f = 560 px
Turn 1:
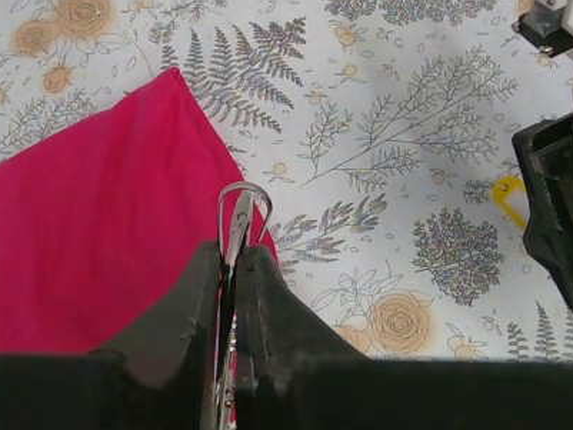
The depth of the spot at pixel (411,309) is 37 cm.
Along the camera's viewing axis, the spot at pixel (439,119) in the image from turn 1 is 39 cm out.
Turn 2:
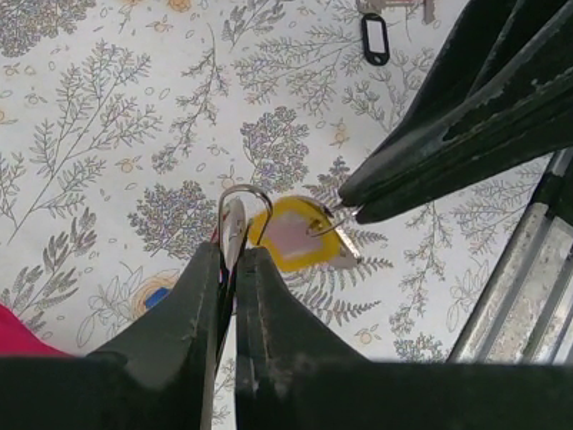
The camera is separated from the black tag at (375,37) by 46 cm.
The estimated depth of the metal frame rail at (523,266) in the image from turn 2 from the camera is 44 cm.
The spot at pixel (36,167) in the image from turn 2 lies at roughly 37 cm from the camera.
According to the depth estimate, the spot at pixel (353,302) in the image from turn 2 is 40 cm from the camera.
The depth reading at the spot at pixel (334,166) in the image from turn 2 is 42 cm.
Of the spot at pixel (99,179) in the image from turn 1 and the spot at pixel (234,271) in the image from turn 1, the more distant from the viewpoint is the spot at pixel (99,179) in the image from turn 1.
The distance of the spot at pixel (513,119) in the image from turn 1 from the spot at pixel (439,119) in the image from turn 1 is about 5 cm.
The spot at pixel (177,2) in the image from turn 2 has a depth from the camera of 43 cm.
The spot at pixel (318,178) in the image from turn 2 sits 41 cm from the camera.
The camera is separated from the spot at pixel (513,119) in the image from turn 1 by 39 cm.
